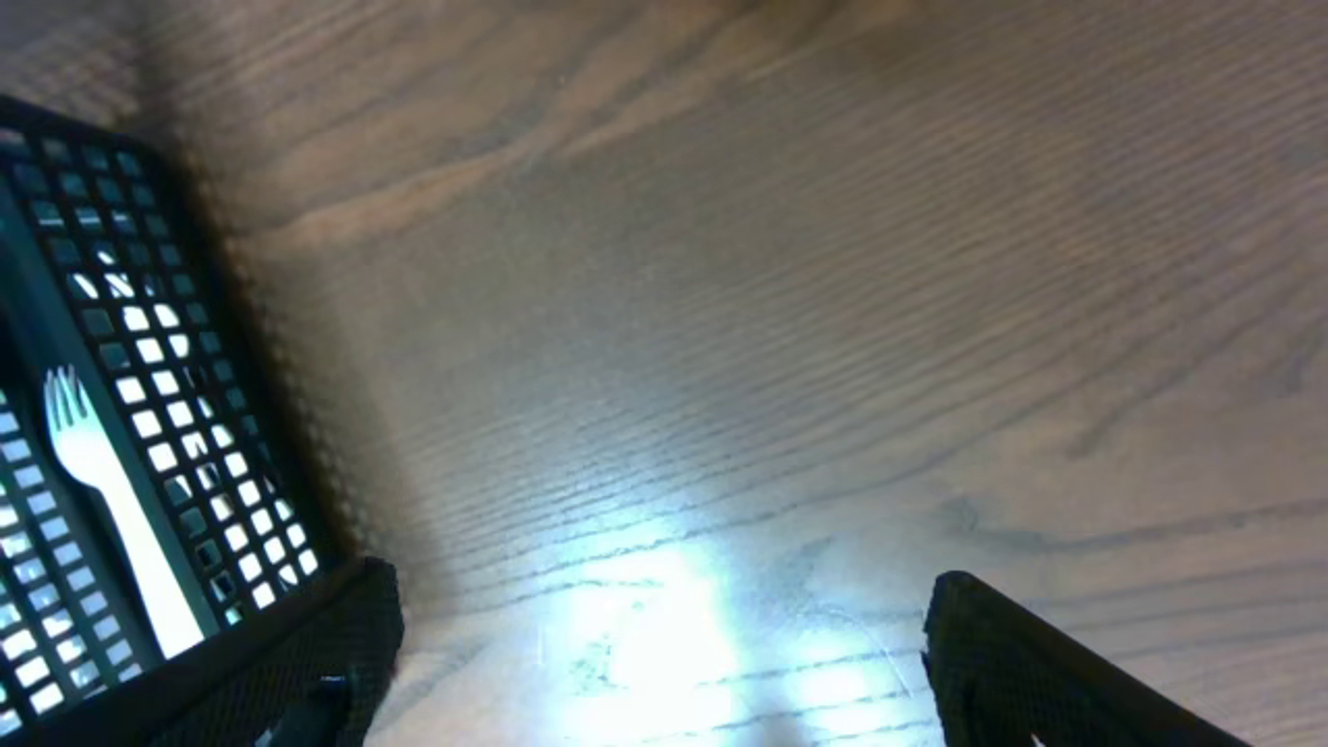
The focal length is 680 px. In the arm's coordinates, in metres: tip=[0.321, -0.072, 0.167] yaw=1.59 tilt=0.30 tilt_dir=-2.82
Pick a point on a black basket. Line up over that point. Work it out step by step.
Black basket: pixel (117, 310)
Going straight down, the gripper lands at: (701, 394)
Offset right in the picture ≈ -0.196 m
Offset up in the picture ≈ 0.035 m
Picture right, in the arm's axes = (cos(yaw), sin(yaw)) = (cos(1.59), sin(1.59)) = (-0.019, 1.000)
Picture up, in the arm's axes = (-sin(yaw), cos(yaw)) = (-1.000, -0.019)
Move = offset right · picture right + offset up · picture up = -0.196 · (-0.019, 1.000) + 0.035 · (-1.000, -0.019) = (-0.031, -0.197) m
Goal = tip + move = (0.321, -0.072) + (-0.031, -0.197) = (0.290, -0.269) m
Distance to move = √((-0.031)² + (-0.197)²) = 0.199 m
Lined up to begin with (within 0.02 m)? 0.199 ≥ 0.02, so no
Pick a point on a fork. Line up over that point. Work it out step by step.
Fork: pixel (86, 453)
Going straight down, the gripper lands at: (701, 394)
Offset right in the picture ≈ -0.265 m
Offset up in the picture ≈ -0.030 m
Picture right, in the arm's axes = (cos(yaw), sin(yaw)) = (cos(1.59), sin(1.59)) = (-0.019, 1.000)
Picture up, in the arm's axes = (-sin(yaw), cos(yaw)) = (-1.000, -0.019)
Move = offset right · picture right + offset up · picture up = -0.265 · (-0.019, 1.000) + (-0.030) · (-1.000, -0.019) = (0.035, -0.264) m
Goal = tip + move = (0.321, -0.072) + (0.035, -0.264) = (0.356, -0.336) m
Distance to move = √(0.035² + (-0.264)²) = 0.266 m
Lined up to begin with (within 0.02 m)? 0.266 ≥ 0.02, so no
